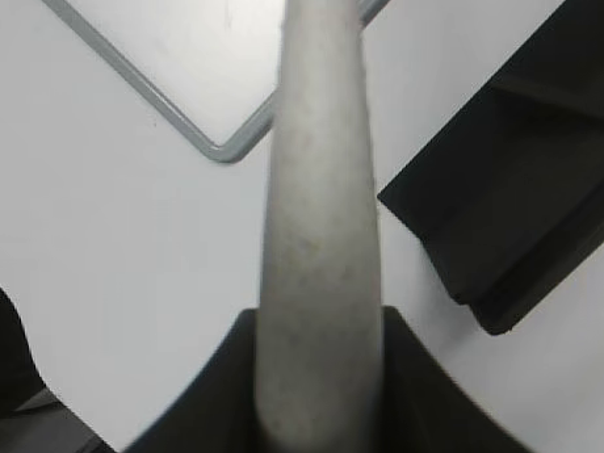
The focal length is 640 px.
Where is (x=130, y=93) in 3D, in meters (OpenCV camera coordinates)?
(-0.085, -0.066, 0.324)

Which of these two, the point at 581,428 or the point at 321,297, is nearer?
the point at 321,297

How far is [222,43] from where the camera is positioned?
1.015 ft

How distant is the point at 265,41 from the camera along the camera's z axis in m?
0.31

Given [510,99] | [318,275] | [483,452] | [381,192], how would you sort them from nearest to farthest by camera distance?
[483,452]
[318,275]
[510,99]
[381,192]

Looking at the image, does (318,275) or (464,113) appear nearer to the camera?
(318,275)

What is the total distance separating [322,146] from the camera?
9.8cm

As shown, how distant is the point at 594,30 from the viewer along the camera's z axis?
292mm

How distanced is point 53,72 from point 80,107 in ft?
0.07

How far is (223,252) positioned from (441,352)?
0.404ft

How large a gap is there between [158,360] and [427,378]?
0.906 ft

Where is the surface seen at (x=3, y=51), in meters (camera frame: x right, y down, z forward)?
(-0.147, -0.086, 0.327)

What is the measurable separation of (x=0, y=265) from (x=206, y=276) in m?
0.11

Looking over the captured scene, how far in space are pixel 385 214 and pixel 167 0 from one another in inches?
5.75

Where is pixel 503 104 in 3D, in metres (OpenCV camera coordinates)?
(0.095, -0.058, 0.302)

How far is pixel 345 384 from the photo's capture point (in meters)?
0.09

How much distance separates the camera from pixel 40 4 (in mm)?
321

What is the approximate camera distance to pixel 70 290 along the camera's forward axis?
0.34 meters

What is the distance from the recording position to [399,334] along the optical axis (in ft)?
0.35

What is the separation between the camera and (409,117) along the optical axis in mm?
311

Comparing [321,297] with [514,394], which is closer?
[321,297]

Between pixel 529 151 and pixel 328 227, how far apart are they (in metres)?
0.20

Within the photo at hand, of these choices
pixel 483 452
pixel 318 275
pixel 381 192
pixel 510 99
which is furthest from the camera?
pixel 381 192
